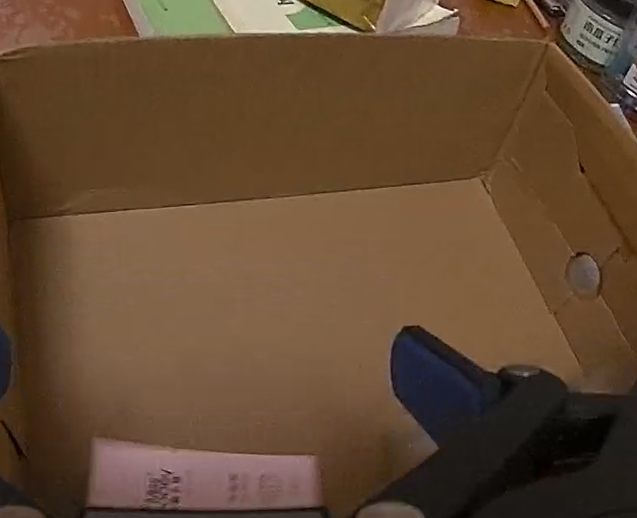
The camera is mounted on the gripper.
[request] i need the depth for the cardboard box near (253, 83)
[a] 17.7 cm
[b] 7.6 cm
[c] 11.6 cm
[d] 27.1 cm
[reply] [d]
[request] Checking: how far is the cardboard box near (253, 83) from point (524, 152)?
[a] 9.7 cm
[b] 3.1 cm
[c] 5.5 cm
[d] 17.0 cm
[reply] [d]
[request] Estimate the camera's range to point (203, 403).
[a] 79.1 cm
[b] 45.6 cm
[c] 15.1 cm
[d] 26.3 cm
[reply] [d]
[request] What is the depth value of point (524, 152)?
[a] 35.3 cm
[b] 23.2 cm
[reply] [a]
